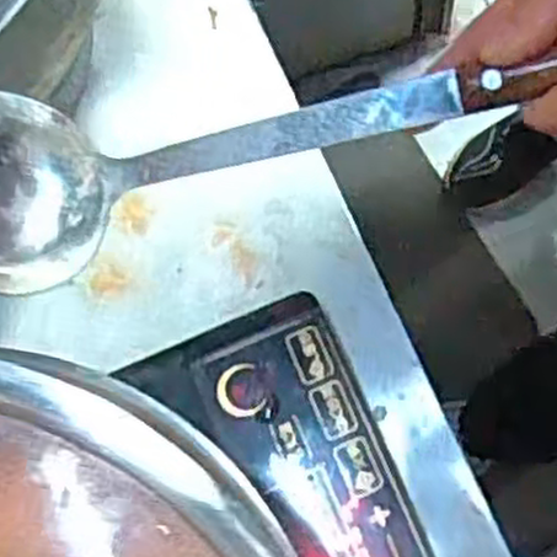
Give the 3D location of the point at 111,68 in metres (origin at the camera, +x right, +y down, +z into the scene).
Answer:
(-0.103, -0.131, 0.591)

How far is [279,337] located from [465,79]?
0.216 meters

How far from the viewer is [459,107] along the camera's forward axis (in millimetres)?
311

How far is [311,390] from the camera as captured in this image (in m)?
0.484

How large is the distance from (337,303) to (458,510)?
0.138 m

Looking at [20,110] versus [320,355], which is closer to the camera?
[20,110]

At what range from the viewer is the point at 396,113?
1.040ft

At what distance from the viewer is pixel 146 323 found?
1.849 feet

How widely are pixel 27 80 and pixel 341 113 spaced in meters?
0.184

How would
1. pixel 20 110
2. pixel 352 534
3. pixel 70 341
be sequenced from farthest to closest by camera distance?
pixel 70 341 → pixel 352 534 → pixel 20 110

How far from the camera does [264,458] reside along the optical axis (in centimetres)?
48.1

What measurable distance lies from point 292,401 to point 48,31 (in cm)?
21.4

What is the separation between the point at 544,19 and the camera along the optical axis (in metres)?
0.288

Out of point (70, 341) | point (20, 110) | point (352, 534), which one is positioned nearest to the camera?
point (20, 110)

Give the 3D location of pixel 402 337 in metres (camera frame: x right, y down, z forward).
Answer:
(0.073, 0.034, 0.546)

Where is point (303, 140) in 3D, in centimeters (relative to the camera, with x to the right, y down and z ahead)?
(0.9, -4.9, 33.1)

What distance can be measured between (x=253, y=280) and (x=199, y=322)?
40 mm

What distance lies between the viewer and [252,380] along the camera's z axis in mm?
488

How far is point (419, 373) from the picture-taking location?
1.771 feet

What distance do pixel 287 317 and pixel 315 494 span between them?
9.1 centimetres

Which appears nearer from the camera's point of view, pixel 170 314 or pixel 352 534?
pixel 352 534

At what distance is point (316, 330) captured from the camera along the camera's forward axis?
0.490 meters

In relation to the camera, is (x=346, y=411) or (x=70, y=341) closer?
(x=346, y=411)
